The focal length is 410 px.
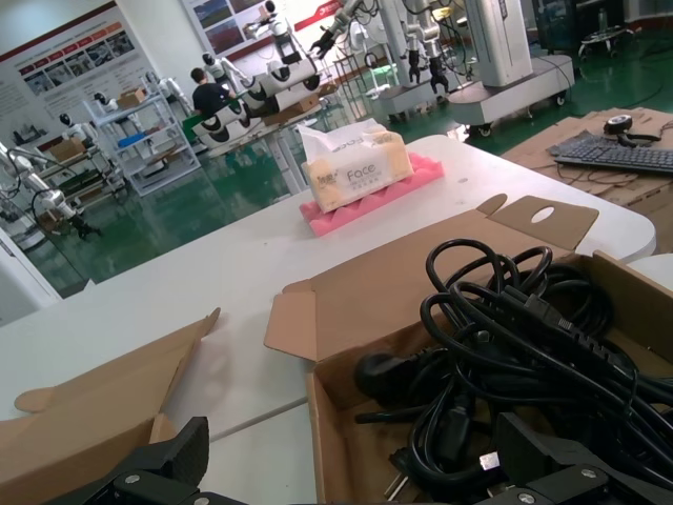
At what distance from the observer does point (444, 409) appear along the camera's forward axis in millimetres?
266

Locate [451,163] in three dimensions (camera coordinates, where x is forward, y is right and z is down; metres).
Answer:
(0.705, 0.193, -0.156)

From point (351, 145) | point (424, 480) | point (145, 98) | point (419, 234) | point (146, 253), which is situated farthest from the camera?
point (145, 98)

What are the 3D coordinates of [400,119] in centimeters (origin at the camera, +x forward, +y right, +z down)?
(378.0, 56.4, -124.4)

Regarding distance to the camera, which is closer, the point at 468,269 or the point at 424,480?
the point at 424,480

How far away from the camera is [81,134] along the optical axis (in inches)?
216.71

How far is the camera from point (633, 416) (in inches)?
8.12

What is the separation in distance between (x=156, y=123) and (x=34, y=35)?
2.019 m

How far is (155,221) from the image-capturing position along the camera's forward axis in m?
4.284

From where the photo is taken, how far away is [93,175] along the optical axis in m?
5.572

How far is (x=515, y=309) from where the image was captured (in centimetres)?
22.3

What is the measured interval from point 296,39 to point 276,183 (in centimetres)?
281.1

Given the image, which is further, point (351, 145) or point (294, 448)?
point (351, 145)

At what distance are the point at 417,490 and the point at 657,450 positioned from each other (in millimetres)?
133

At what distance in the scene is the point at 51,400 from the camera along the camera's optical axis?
53.9cm

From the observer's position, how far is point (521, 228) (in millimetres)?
417

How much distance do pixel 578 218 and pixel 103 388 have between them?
0.540m

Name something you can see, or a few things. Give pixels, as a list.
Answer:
- cord [505, 337]
- keyboard [620, 157]
